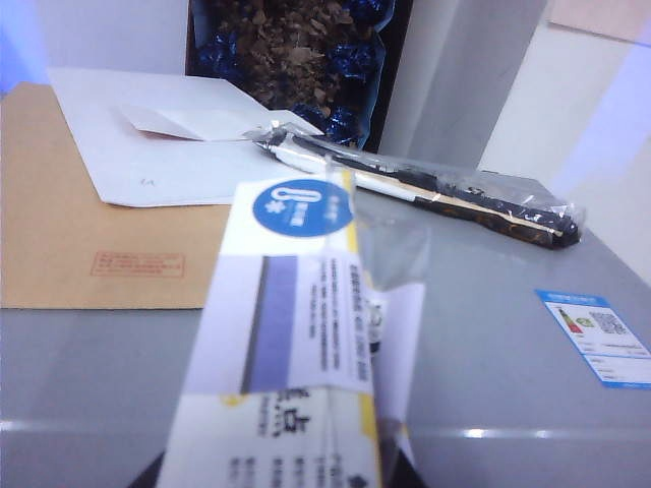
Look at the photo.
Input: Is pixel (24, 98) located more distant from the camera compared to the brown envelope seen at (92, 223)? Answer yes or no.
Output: Yes.
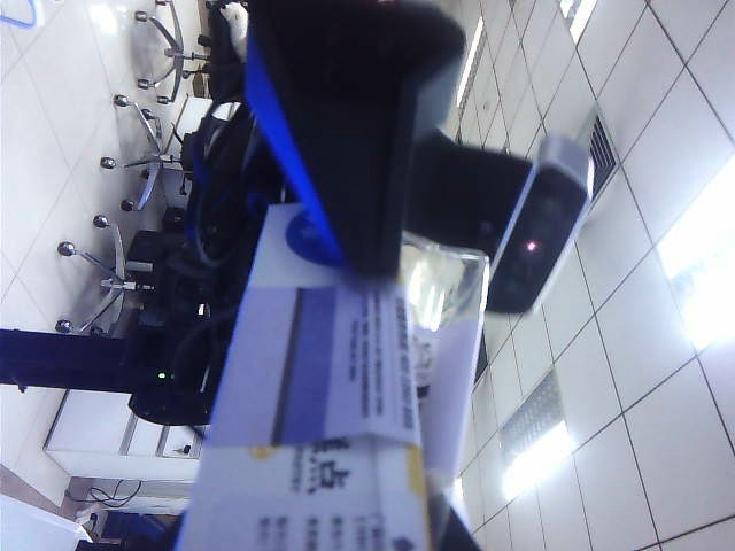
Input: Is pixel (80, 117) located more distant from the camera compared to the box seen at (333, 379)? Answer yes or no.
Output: Yes.
